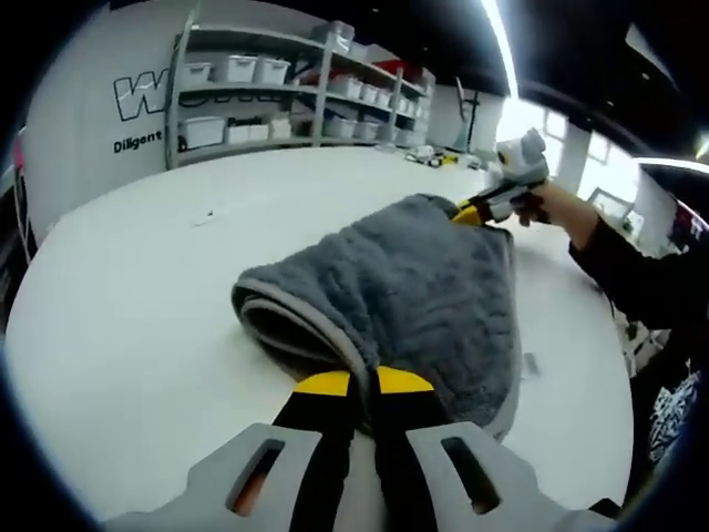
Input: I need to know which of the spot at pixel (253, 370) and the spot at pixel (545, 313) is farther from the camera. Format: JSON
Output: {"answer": "spot at pixel (545, 313)"}
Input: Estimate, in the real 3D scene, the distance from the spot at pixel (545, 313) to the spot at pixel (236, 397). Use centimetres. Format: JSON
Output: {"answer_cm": 29.0}
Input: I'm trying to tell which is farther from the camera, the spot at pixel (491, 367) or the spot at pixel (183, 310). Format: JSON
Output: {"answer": "spot at pixel (183, 310)"}
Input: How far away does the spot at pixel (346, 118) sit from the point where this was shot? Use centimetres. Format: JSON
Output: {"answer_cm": 326.8}
